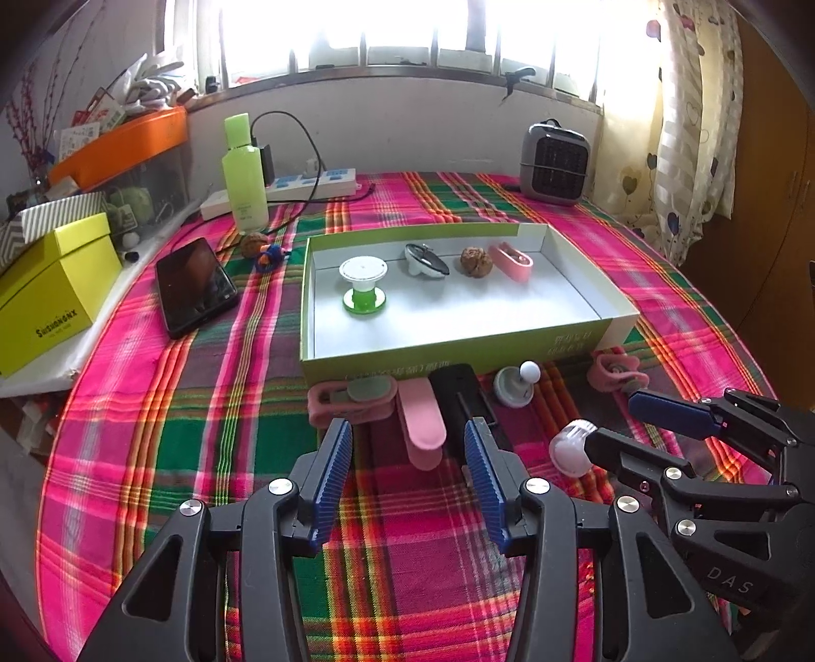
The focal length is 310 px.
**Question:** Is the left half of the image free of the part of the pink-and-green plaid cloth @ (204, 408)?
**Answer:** No

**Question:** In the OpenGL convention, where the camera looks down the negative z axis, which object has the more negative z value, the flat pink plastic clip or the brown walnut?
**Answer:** The brown walnut

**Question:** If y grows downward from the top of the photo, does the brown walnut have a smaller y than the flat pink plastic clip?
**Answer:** Yes

